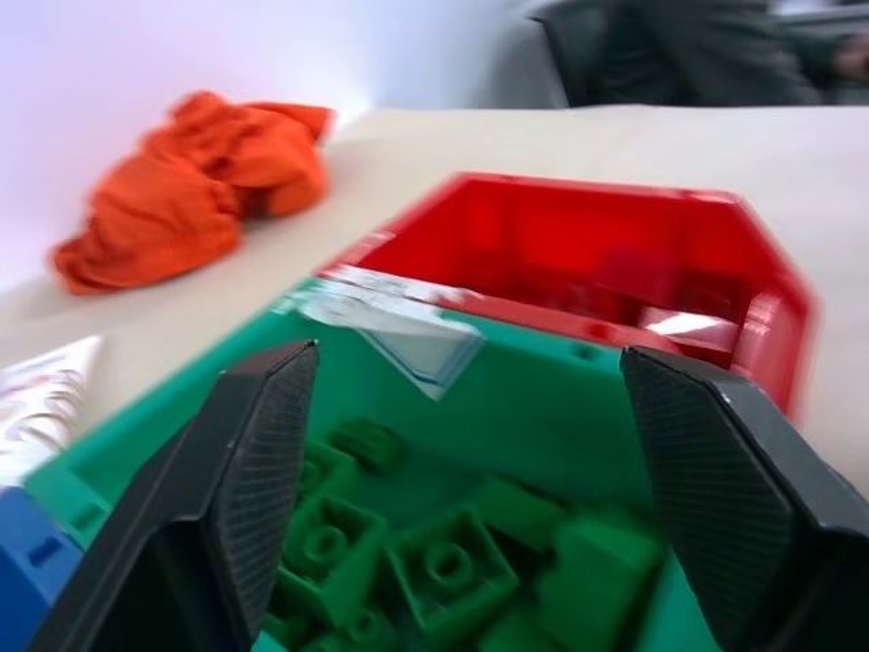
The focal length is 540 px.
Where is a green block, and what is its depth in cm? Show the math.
Pixel: (454, 573)
Opposite edges: (423, 522), (479, 623)
Size in pixels = √((479 - 423)² + (623 - 522)²) = 115 px
True size ≈ 3.5 cm
Depth = focal length · true size / size in pixels = 540 · 3.5 / 115 = 16.4 cm
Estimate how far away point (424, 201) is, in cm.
28.0
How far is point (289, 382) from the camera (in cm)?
8.5
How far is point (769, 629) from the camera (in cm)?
6.3
